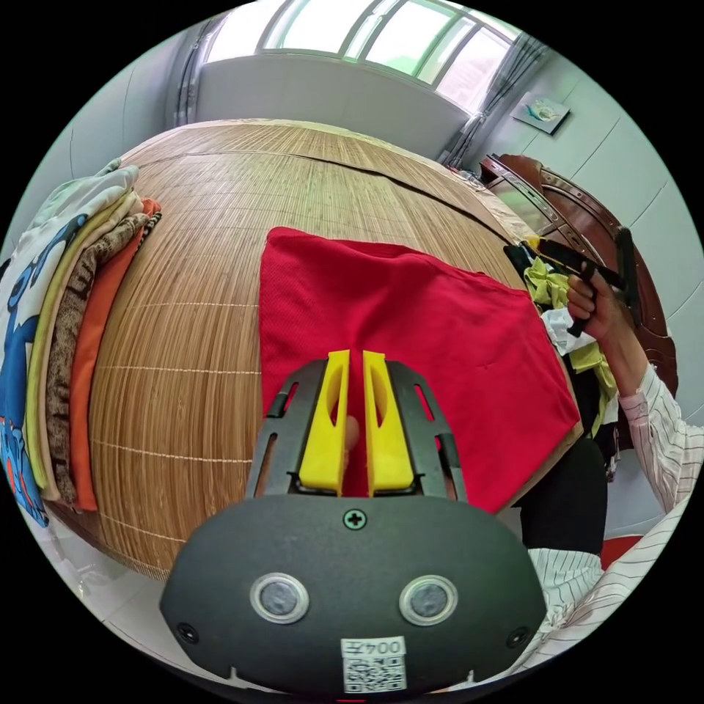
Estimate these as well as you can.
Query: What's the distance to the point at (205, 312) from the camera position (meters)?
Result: 0.226 meters
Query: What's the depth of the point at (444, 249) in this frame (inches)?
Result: 20.0 inches
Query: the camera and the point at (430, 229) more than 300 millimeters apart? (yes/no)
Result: Yes
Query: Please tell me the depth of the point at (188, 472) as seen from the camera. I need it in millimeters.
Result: 152 millimeters
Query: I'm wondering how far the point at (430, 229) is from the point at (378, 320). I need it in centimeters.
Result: 46.7 centimeters
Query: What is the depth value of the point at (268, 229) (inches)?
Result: 12.6 inches
